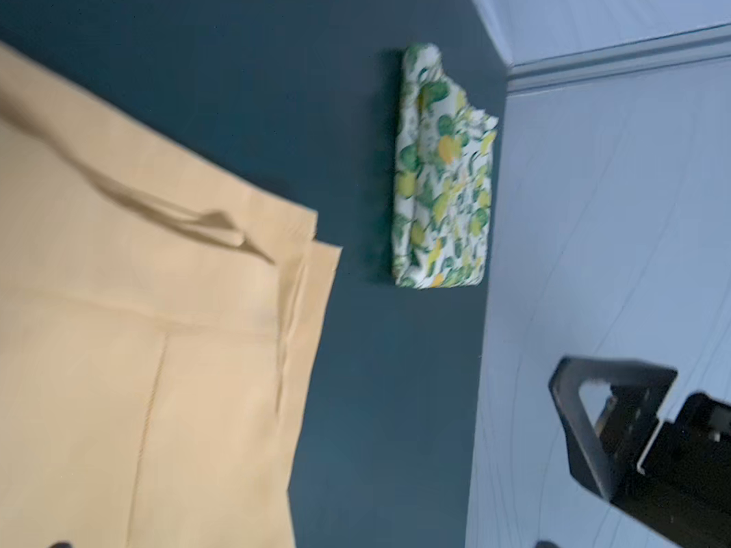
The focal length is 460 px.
From where the camera is, is the spot at (368, 496) the more distant one compared to the spot at (53, 312)? yes
If I'm looking through this camera, how far away is the spot at (468, 382)? Measure in inches. 24.7 inches
Looking at this photo, is the spot at (189, 92) or the spot at (623, 258) farther from where the picture was taken? the spot at (623, 258)
which one closer to camera, the spot at (190, 247) or the spot at (546, 153)? the spot at (190, 247)
